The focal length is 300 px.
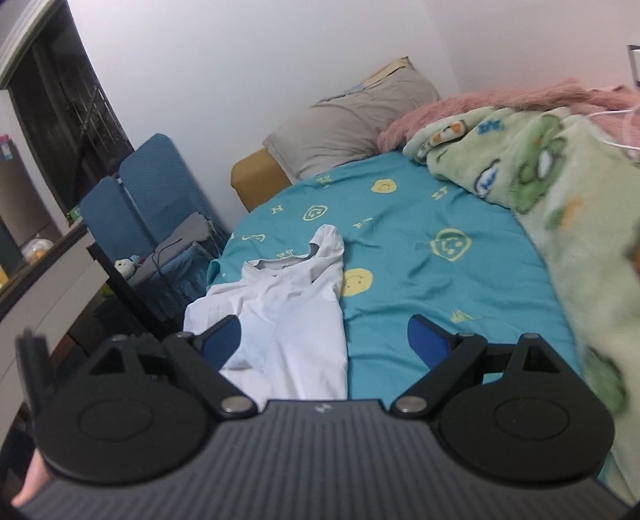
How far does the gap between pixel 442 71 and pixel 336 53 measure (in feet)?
1.58

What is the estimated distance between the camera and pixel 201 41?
1016mm

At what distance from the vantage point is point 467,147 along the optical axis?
0.56m

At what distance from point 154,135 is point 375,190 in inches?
44.35

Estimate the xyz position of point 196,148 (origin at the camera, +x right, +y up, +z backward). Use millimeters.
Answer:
(-616, 480, -1272)

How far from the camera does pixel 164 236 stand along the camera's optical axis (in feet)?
4.67

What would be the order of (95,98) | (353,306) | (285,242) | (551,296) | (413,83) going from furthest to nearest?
(95,98) > (413,83) > (285,242) > (353,306) > (551,296)

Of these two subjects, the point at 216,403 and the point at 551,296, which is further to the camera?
the point at 551,296

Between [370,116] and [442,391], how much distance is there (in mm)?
1083

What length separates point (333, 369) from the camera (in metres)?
0.34

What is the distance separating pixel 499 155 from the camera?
0.49 m

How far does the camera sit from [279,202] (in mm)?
1037

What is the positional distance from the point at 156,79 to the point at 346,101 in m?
0.93

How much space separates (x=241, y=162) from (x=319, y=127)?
416 mm

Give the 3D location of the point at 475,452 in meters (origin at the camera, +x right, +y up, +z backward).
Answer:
(0.027, -0.036, -0.039)

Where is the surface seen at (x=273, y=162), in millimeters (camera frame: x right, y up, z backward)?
(-213, 349, -1161)

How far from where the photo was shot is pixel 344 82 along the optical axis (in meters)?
1.13

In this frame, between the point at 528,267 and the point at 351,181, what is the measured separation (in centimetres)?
64.4

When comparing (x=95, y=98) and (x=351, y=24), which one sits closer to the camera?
(x=351, y=24)

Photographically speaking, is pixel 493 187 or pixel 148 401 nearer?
pixel 148 401

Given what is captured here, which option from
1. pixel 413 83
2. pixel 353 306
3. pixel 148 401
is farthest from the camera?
pixel 413 83

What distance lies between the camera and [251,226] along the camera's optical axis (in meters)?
0.96

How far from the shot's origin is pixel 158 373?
0.08 m
